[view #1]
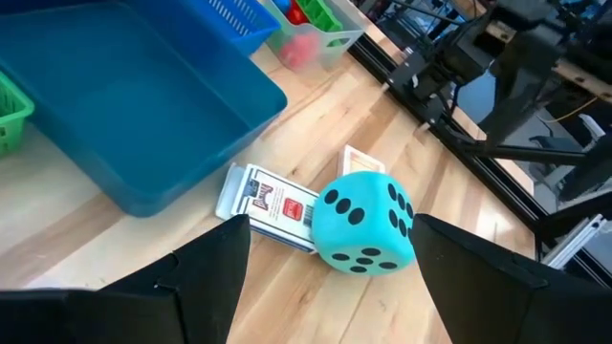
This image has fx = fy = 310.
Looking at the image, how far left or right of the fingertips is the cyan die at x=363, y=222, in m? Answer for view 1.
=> 0.038 m to the right.
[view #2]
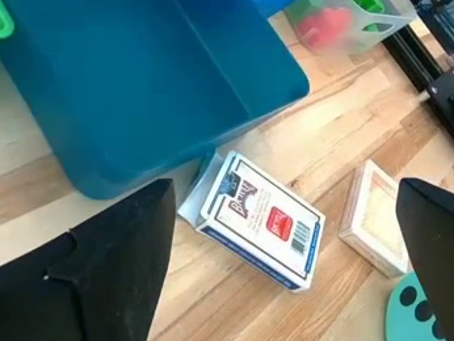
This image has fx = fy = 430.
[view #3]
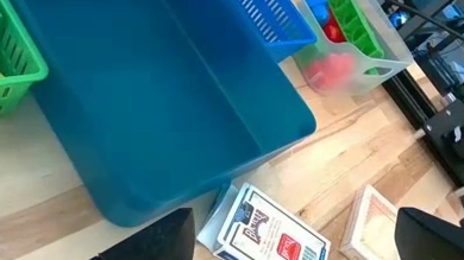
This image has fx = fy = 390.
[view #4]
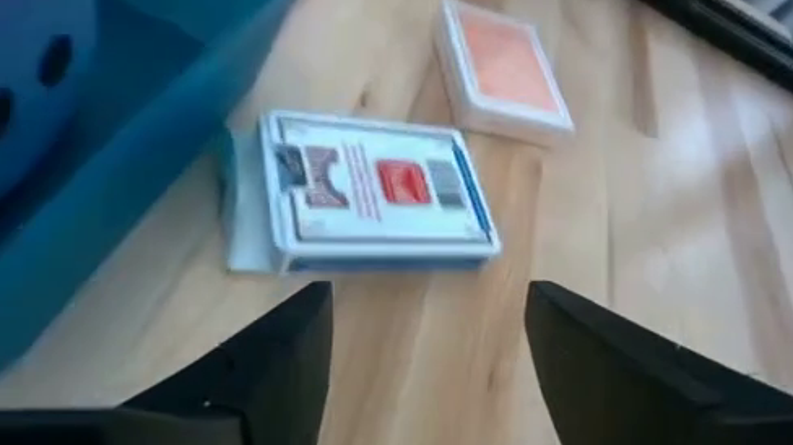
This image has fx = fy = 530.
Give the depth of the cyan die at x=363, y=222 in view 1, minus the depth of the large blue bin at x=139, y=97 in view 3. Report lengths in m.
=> -0.059 m.
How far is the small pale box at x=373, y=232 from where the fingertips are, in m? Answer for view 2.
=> 0.290 m.
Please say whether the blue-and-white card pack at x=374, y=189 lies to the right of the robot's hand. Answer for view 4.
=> Nope.
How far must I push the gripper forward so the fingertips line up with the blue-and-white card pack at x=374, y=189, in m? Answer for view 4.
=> 0.100 m.
